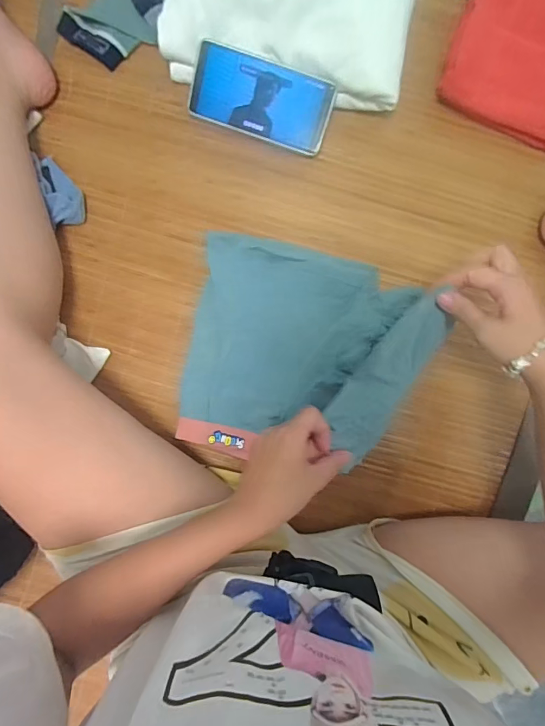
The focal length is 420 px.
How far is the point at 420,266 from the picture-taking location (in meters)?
0.512

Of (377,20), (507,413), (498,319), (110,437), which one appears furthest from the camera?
(507,413)

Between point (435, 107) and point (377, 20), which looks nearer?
point (377, 20)

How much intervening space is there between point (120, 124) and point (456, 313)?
452 mm

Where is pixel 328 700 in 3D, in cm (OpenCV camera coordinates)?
(3.2, 19.0, 21.5)

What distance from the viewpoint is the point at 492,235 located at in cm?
53.1

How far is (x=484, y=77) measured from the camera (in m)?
0.496

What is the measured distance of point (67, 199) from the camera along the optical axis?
1.676ft

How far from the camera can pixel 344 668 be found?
0.245 meters

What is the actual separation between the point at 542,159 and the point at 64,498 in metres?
0.656

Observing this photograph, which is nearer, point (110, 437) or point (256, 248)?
point (110, 437)

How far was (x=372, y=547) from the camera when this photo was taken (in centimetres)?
45.7

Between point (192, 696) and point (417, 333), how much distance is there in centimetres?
35.0

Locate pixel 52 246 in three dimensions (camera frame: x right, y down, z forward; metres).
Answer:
(-0.248, -0.128, 0.489)

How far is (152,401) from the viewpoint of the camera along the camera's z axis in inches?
20.44

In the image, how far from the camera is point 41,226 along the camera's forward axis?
0.484 metres

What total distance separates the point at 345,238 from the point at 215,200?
0.533 feet

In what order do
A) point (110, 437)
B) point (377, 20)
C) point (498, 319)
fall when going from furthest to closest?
point (377, 20), point (110, 437), point (498, 319)

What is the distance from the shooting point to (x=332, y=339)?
51.4cm

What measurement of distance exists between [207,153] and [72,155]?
0.168m

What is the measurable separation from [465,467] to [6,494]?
516 mm

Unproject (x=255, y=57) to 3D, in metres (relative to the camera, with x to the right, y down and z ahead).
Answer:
(-0.019, -0.332, 0.497)

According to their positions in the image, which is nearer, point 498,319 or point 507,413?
point 498,319
